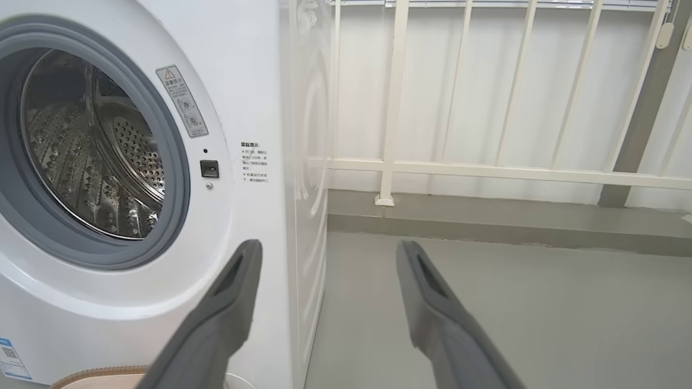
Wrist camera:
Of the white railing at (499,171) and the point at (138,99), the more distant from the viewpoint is the white railing at (499,171).
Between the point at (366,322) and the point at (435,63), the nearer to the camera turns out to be the point at (366,322).
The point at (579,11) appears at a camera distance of 1.3 m.
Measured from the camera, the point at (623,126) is 1.4 m away.
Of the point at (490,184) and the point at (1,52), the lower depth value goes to the point at (1,52).
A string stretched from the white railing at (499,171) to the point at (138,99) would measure 1.3 m.
